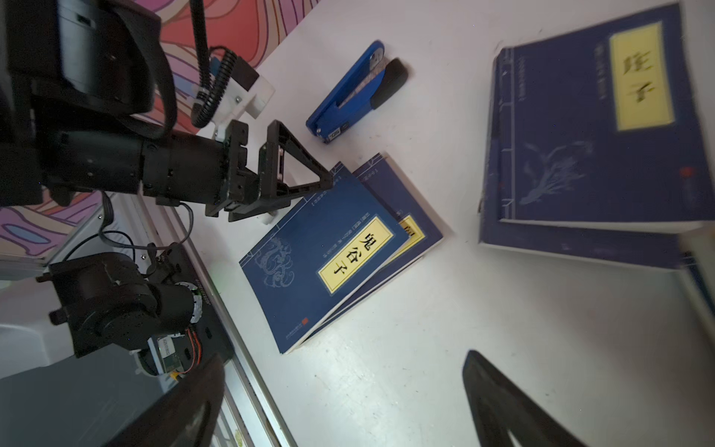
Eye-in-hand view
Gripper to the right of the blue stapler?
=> no
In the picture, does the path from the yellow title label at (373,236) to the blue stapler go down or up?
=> up
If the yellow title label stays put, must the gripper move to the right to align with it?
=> yes
